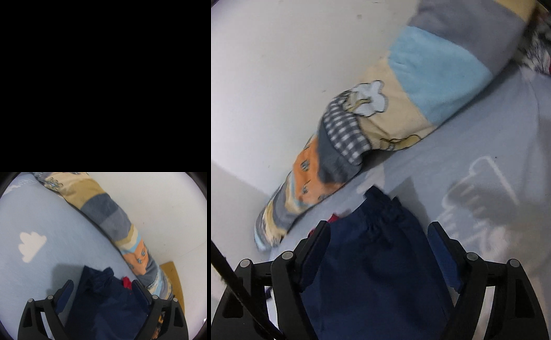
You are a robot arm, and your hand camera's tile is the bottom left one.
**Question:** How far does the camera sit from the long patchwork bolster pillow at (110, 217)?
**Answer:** About 11.7 inches.

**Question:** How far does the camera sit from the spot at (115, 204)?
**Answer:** About 11.5 inches.

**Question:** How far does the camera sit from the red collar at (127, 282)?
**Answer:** About 12.4 inches.

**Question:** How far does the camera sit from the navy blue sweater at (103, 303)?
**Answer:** About 7.5 inches.

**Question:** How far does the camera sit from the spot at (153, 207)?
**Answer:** About 23.0 inches.

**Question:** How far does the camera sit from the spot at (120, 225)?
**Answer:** About 12.4 inches.

